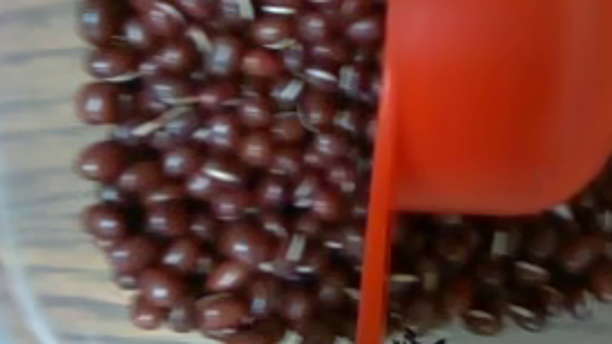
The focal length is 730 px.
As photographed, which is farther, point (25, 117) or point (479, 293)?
point (25, 117)

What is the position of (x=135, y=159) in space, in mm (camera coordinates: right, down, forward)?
(-30, -2, 134)

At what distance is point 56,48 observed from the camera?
16.9 cm

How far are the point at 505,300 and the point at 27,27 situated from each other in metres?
0.12

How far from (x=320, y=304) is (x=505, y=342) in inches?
2.34

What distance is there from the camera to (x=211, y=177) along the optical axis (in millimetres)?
129

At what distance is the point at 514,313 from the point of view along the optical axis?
0.418ft

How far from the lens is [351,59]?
12.4 cm

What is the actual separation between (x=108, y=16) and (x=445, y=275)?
76 millimetres

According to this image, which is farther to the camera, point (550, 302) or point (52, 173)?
point (52, 173)

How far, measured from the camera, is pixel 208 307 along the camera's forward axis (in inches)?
5.04

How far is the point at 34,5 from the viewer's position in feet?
0.55

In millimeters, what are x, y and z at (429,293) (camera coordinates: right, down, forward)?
(22, 21, 127)

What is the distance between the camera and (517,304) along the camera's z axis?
4.99 inches

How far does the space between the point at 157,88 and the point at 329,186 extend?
0.04 m

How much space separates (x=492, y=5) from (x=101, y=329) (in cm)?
13.2

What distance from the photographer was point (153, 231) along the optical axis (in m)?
0.13

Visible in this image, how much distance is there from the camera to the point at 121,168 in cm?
13.3

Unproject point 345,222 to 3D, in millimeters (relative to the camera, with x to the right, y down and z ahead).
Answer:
(7, 9, 127)

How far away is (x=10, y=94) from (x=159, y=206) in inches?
2.54
